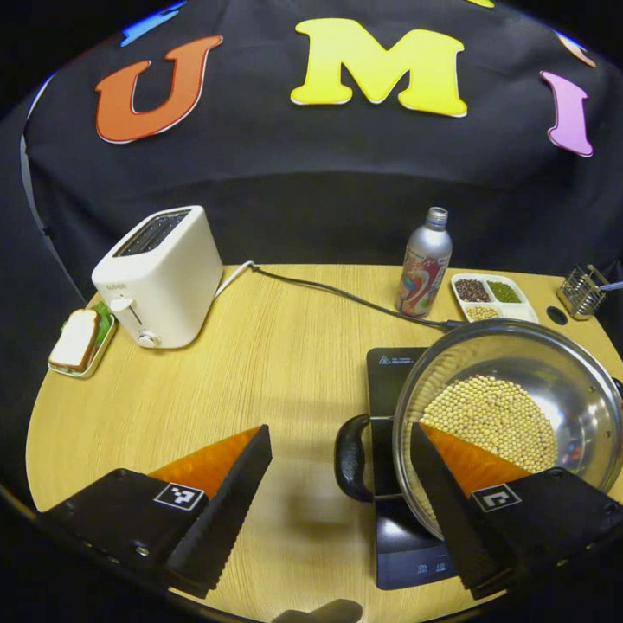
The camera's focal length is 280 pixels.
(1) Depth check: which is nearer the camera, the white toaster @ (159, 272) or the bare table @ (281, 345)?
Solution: The white toaster, it seems.
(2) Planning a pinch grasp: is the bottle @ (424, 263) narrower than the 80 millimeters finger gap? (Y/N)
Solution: Y
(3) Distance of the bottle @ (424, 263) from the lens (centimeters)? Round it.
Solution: Estimated at 28 centimeters.
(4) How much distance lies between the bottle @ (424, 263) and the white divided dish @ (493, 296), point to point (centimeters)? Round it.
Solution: Roughly 17 centimeters in a straight line.
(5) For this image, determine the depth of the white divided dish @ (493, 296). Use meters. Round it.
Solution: Depth: 0.38 meters.
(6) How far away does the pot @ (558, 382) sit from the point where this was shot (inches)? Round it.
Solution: Somewhere near 9 inches.
